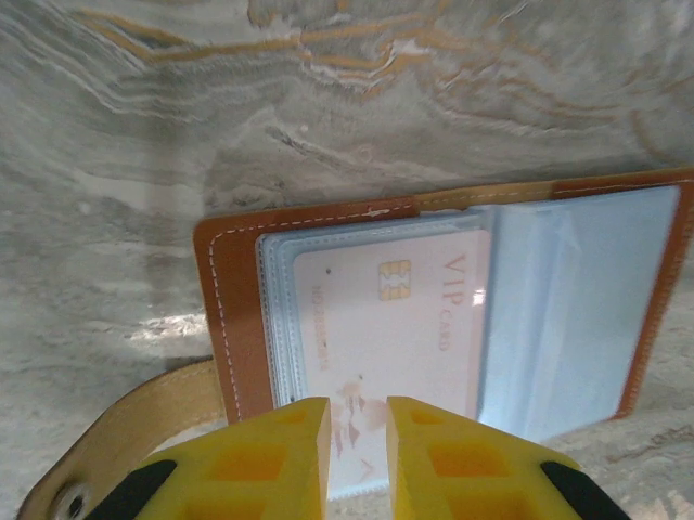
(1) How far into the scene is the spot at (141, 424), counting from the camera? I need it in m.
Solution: Roughly 0.113 m.
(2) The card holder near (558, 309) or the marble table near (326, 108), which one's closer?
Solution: The marble table.
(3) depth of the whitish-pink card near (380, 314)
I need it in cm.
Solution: Roughly 11.7 cm.
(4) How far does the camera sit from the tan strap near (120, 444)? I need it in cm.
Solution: Roughly 10.6 cm.
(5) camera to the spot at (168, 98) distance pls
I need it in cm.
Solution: Roughly 9.2 cm.
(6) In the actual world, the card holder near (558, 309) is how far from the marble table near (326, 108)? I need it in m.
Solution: Roughly 0.093 m.
